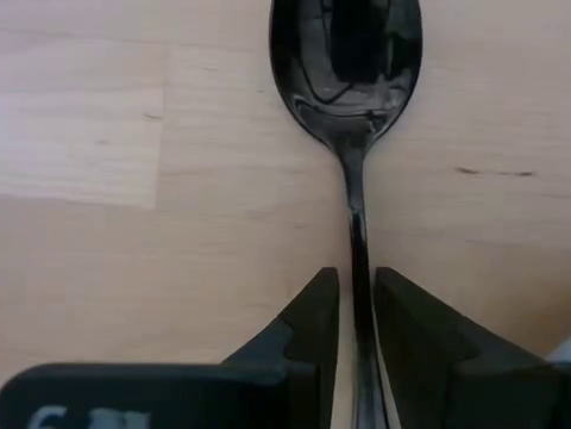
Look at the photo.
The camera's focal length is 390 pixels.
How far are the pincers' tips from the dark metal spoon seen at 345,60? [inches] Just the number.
2.3

